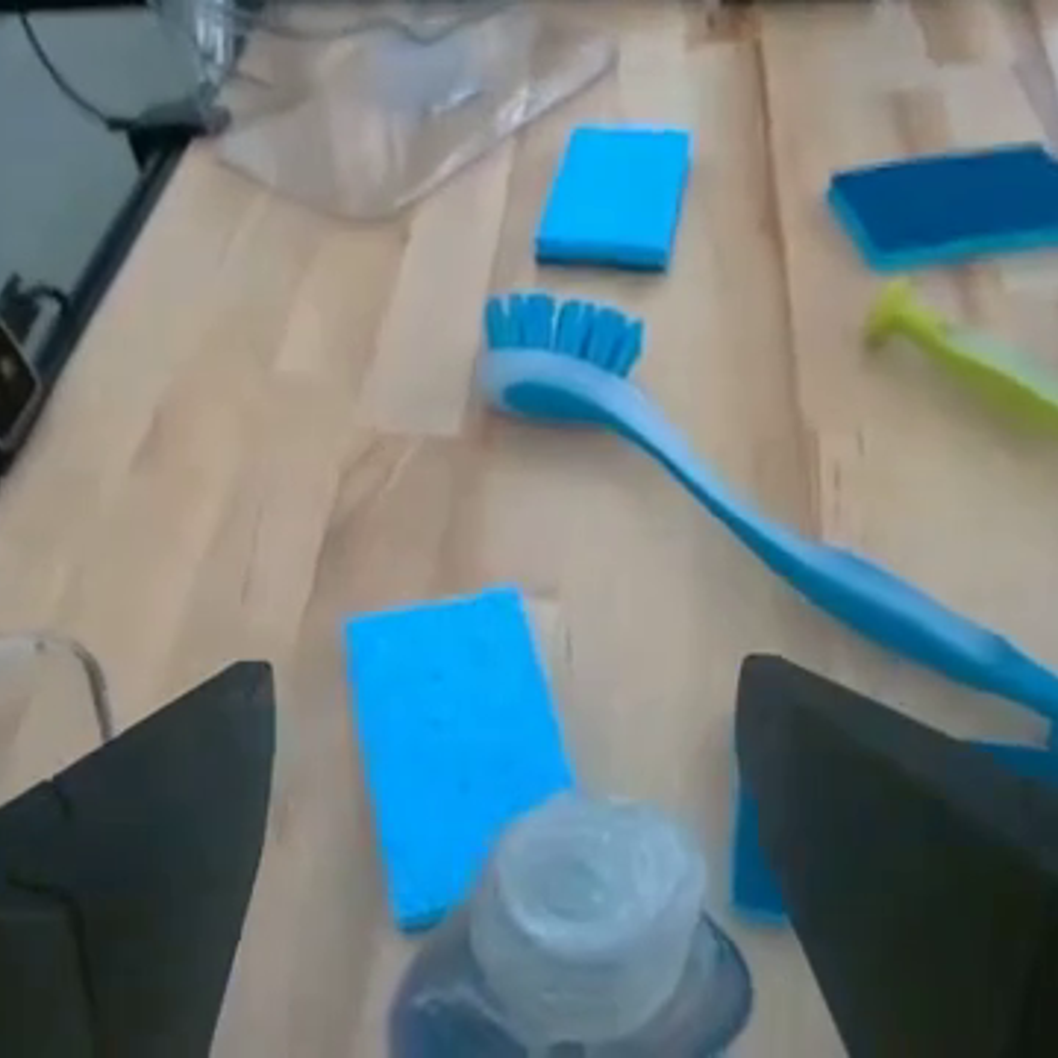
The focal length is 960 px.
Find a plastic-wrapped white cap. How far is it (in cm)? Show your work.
Pixel: (589, 897)
Edges: (471, 918), (700, 918)
Span in pixels = 700 - 471 = 229 px
True span: about 3.2 cm
Depth = focal length * true span / span in pixels = 960 * 3.2 / 229 = 13.4 cm
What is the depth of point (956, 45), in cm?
55.1
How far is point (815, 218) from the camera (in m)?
0.465
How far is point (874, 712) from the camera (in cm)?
8.8
